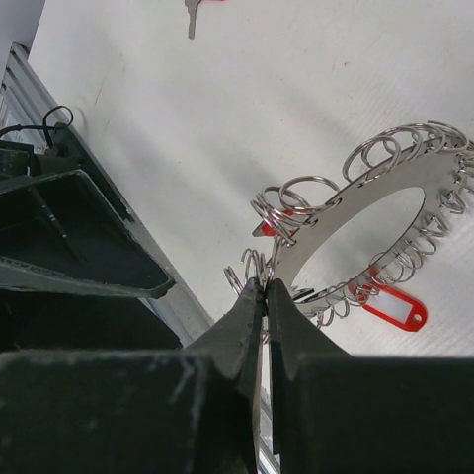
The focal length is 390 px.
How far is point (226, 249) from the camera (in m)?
0.363
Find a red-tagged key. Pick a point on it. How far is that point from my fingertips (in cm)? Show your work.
Where the fingertips would meet: pixel (266, 285), depth ≈ 14.9 cm
Red-tagged key: pixel (392, 305), depth ≈ 27.3 cm
Forward = object depth - fingertip depth = 27.3 - 14.9 = 12.4 cm
Right of the fingertips ≈ 8.9 cm
Down from the fingertips ≈ 2.9 cm
Straight-line distance = √(forward² + right² + down²) = √(12.4² + 8.9² + 2.9²) = 15.5 cm
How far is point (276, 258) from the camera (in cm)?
14.5
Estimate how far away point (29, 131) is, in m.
0.550
